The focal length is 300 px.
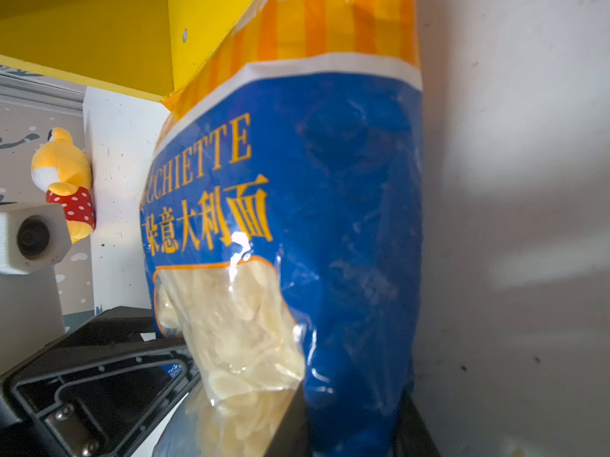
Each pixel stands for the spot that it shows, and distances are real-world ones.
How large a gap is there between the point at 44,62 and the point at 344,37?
0.237 metres

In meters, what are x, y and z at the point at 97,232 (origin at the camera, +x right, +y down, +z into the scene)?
(-0.395, 0.005, 0.656)

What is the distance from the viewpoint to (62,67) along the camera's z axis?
0.228 metres

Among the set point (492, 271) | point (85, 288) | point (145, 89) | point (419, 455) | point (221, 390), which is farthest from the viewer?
point (85, 288)

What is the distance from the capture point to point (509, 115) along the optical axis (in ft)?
0.257

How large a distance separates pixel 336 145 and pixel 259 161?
0.022 m

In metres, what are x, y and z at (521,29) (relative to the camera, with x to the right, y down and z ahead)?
(0.061, -0.053, 0.075)

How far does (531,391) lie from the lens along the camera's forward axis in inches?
3.13

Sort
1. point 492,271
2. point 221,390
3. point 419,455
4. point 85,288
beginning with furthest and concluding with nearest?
point 85,288, point 221,390, point 492,271, point 419,455

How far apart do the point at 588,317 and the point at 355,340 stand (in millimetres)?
62

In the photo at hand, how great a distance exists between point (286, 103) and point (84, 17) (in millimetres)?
244

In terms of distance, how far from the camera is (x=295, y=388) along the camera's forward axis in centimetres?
8.7

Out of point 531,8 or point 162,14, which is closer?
point 531,8

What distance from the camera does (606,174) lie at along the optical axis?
6.3 cm

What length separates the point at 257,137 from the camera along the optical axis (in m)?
0.085

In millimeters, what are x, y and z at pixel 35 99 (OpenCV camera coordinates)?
(-584, -269, 762)

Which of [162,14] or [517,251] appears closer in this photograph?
[517,251]

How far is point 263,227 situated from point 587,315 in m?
0.089

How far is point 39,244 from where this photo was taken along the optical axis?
0.615ft

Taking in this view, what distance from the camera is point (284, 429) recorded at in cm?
7.5

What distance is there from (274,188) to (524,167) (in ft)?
0.231

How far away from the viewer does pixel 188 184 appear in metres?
0.116
